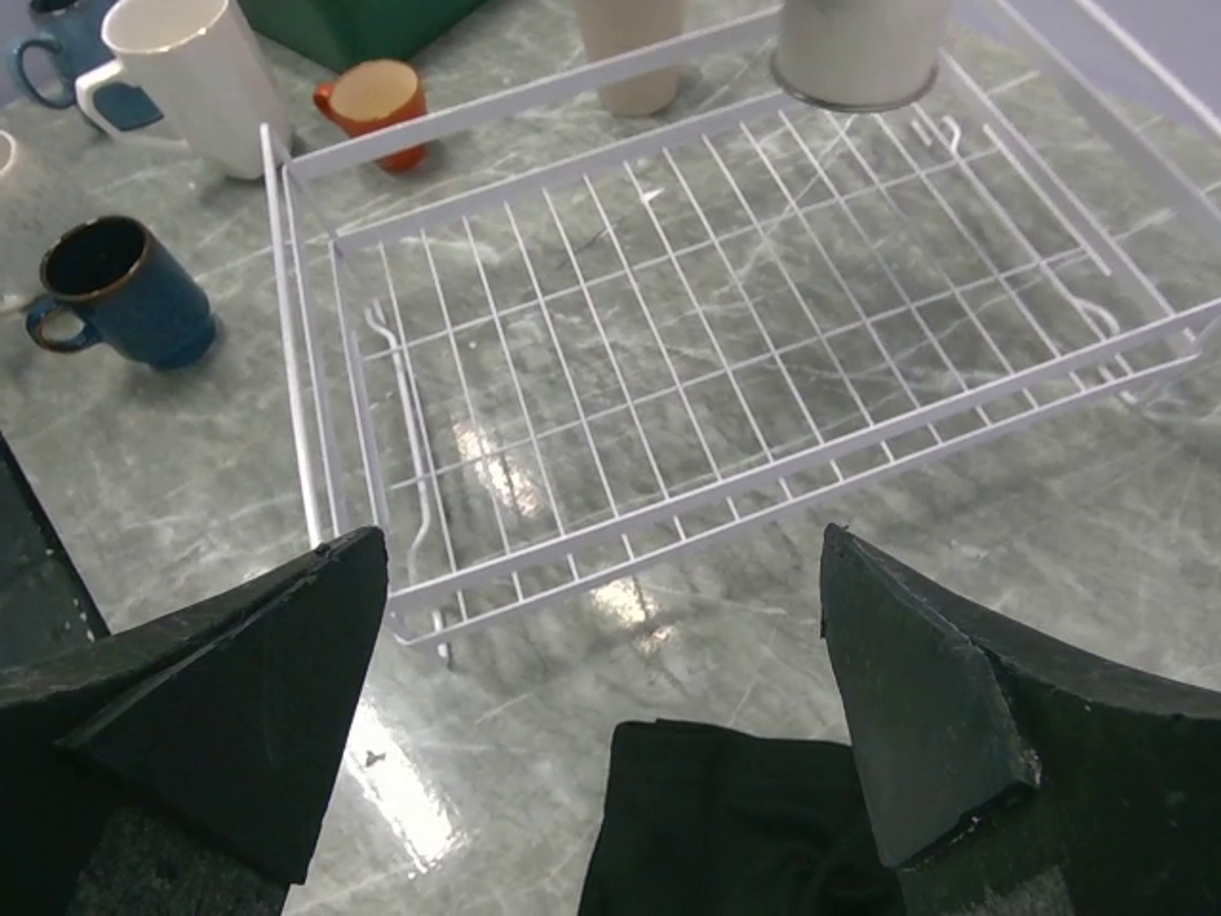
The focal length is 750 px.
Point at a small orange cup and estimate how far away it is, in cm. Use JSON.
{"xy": [378, 94], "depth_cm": 50.8}
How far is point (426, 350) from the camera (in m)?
0.47
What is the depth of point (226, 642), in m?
0.09
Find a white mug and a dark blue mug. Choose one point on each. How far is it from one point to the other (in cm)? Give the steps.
White mug: pixel (187, 52), depth ≈ 46.0 cm
Dark blue mug: pixel (107, 271), depth ≈ 45.1 cm
Gap across the image ≈ 14.5 cm
Depth gap = 46.0 - 45.1 = 0.9 cm
Distance = sqrt(gap across the image^2 + depth gap^2) = sqrt(14.5^2 + 0.9^2) = 14.5 cm
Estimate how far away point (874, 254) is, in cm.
46.9
